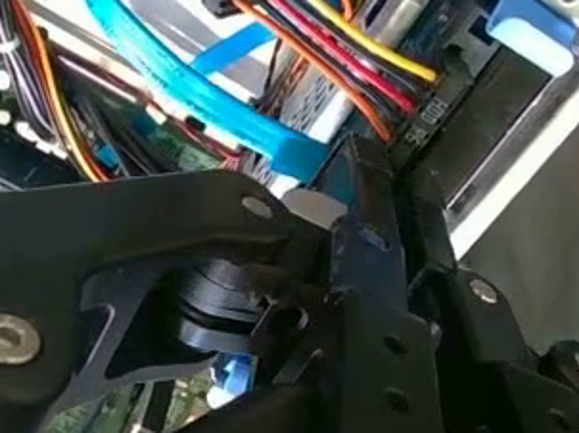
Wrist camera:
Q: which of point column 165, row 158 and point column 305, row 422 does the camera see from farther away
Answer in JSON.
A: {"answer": "point column 165, row 158"}
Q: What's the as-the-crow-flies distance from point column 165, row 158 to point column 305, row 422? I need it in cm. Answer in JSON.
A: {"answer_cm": 19.4}
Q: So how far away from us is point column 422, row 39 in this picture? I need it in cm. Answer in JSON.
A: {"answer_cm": 16.1}
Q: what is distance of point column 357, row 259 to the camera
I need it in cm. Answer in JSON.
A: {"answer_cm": 11.6}
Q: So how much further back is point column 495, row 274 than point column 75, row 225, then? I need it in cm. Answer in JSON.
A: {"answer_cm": 19.1}
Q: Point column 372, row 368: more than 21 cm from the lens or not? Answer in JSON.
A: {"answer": false}
